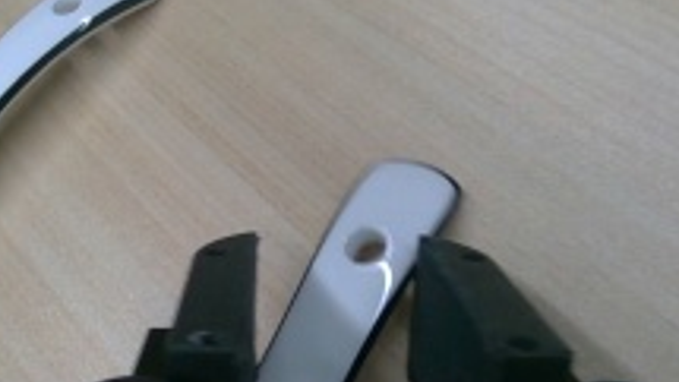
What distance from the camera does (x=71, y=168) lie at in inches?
5.53

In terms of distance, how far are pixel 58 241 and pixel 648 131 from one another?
0.361ft

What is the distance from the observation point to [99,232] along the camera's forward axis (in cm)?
13.3

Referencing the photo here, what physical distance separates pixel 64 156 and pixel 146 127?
0.019 metres

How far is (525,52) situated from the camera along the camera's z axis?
130 millimetres

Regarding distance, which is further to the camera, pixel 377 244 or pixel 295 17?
pixel 295 17

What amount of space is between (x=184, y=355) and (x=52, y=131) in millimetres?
96

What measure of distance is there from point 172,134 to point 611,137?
8.1 centimetres

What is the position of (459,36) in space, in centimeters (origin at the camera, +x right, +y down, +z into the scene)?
(2.2, -2.9, 13.4)

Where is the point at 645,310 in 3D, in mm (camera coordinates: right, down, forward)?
(46, 18, 108)

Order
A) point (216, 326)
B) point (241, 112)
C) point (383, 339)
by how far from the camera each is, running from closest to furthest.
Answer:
point (216, 326)
point (383, 339)
point (241, 112)

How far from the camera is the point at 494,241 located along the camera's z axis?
11.7 cm

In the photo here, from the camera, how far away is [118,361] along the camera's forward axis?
12.0 cm

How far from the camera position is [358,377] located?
11.1 centimetres

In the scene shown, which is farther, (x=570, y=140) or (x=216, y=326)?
(x=570, y=140)

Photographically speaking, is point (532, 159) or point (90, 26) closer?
point (532, 159)

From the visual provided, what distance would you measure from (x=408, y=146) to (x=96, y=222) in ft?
0.207

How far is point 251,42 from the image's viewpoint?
0.473 feet

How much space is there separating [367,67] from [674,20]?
0.174 ft

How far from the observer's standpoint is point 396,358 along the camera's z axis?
111mm

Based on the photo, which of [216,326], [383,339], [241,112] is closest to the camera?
[216,326]

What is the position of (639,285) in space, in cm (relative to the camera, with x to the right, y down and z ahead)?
(4.5, 1.5, 10.9)

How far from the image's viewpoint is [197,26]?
0.149m
